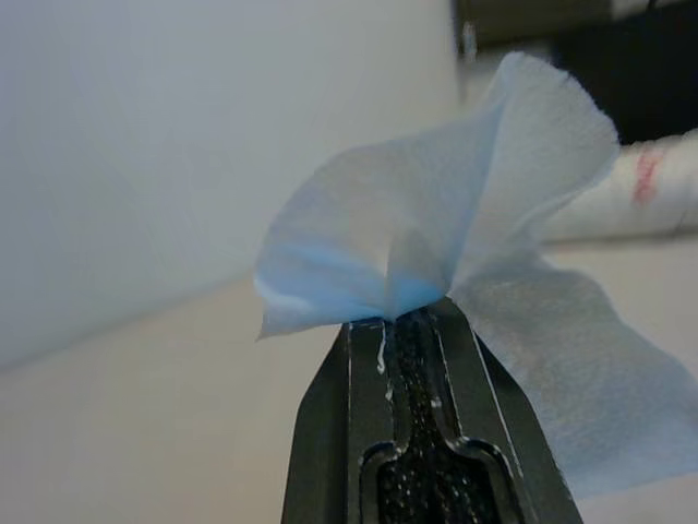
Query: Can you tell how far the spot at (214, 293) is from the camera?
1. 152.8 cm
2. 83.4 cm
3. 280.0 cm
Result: 2.
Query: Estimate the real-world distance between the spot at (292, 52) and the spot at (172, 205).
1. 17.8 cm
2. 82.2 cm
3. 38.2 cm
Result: 3.
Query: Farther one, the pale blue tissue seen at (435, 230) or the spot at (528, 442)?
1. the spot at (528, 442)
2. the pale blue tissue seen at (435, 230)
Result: 2.
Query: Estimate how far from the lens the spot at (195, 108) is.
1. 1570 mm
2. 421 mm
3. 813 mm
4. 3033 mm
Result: 3.
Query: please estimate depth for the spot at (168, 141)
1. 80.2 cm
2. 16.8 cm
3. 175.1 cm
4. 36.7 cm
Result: 1.
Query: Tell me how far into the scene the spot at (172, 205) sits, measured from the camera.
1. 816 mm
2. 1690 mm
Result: 1.
